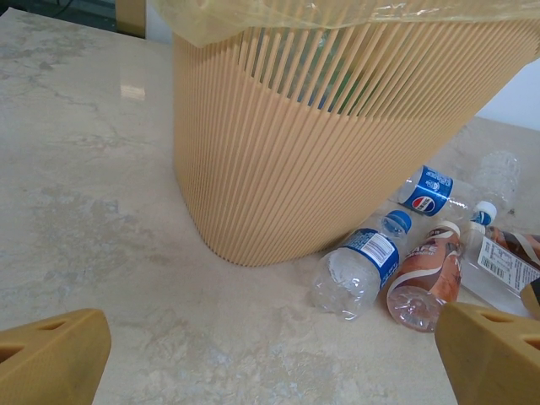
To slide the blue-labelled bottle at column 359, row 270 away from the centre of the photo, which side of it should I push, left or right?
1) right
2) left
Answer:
2
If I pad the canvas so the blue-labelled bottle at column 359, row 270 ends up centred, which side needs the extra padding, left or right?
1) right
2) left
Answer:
1
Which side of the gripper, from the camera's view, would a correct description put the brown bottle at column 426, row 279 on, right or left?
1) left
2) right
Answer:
2
